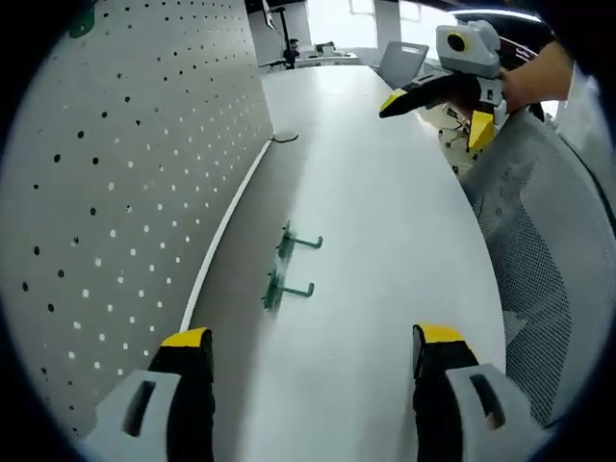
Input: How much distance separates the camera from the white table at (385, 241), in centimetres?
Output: 21.9 cm, roughly.
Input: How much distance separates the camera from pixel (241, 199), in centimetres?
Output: 29.4 cm, roughly.
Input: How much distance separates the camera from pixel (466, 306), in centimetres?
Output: 15.7 cm, roughly.
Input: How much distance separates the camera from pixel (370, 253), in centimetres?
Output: 21.3 cm, roughly.
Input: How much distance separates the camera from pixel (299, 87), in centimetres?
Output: 74.6 cm, roughly.
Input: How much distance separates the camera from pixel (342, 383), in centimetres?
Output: 13.9 cm, roughly.
